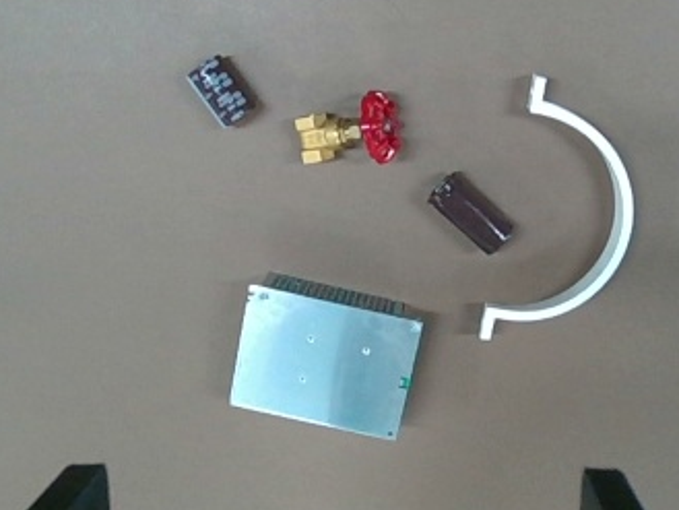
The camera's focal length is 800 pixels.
Question: From this vantage point, how far off is pixel (81, 238) in cm? Roughly is fine.
Answer: about 64 cm

Question: What's the camera's distance to pixel (168, 469) in cm? Roughly is fine.
Answer: about 68 cm

Question: Pixel (11, 374) — depth in cm? Roughly is fine.
Answer: about 68 cm

Question: Compute the depth of pixel (651, 244) in camera coordinates. Use cm. Roughly is fine.
Answer: about 59 cm

Question: Looking at this photo, what's the depth of pixel (510, 366) in cm? Roughly is fine.
Answer: about 62 cm

Question: How far is pixel (81, 238) to pixel (605, 1) in cm? Roughly is fine.
Answer: about 43 cm

Question: Checking: how far is pixel (256, 224) from pixel (651, 244) in cm? Roughly is fine.
Answer: about 30 cm

Question: is pixel (605, 1) closer than 30 cm to the camera
Answer: no

